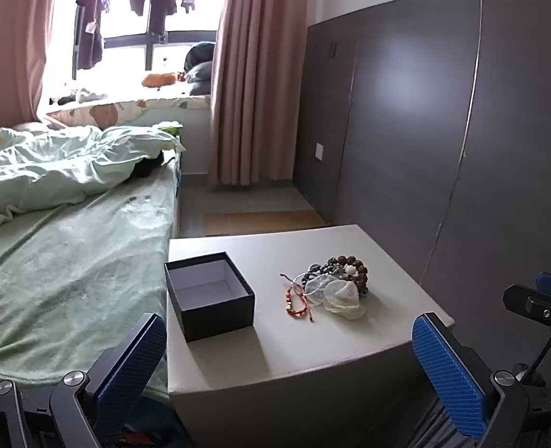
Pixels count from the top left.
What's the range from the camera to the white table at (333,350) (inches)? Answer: 14 inches
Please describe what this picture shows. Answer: The picture shows a bedroom viewed from between two blue gripper fingers, with an open box and some beaded items on a white table, a bed to the left, and a curtained window in the background.
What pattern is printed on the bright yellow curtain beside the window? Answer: The curtain beside the window is not bright yellow; it is a dusty pink colour.
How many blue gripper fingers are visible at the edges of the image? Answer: Two gripper fingers.
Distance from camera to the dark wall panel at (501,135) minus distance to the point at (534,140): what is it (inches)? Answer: 4 inches
